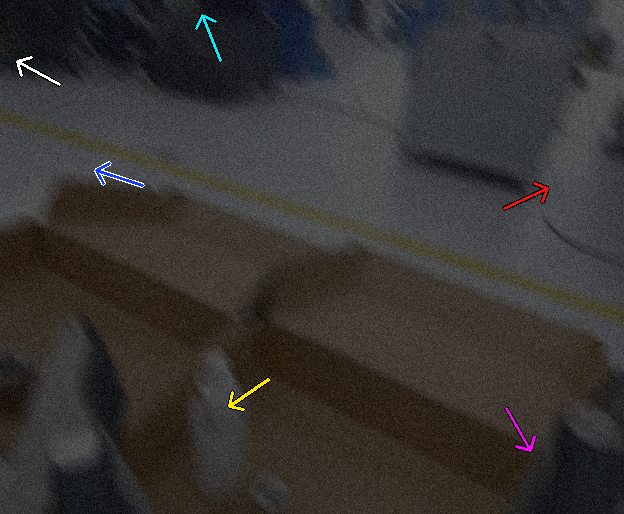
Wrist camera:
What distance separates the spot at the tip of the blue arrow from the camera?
269 cm
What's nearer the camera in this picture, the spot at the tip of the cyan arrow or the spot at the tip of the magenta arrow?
the spot at the tip of the magenta arrow
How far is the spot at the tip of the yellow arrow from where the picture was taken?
32 cm
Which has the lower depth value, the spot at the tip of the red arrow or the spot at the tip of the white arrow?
the spot at the tip of the red arrow
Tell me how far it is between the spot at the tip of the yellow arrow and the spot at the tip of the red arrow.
338 cm
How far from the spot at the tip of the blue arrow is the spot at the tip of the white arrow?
262 cm
